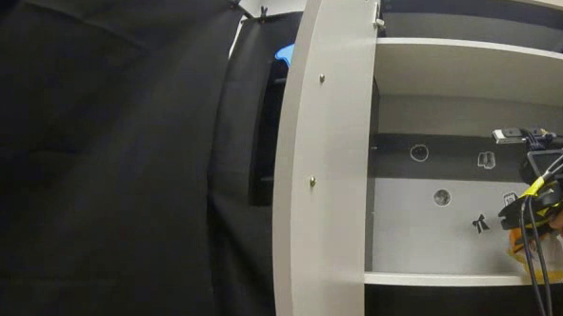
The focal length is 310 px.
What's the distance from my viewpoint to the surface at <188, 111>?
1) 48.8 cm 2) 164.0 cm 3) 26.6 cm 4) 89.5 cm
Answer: 4)
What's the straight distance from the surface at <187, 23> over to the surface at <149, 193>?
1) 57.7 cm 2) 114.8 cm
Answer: 1)
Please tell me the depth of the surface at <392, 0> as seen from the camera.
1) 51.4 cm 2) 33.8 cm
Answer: 1)
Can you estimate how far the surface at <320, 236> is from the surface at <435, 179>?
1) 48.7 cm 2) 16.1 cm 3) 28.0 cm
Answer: 1)
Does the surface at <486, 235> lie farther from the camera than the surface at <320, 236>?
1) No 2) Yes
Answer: 2)
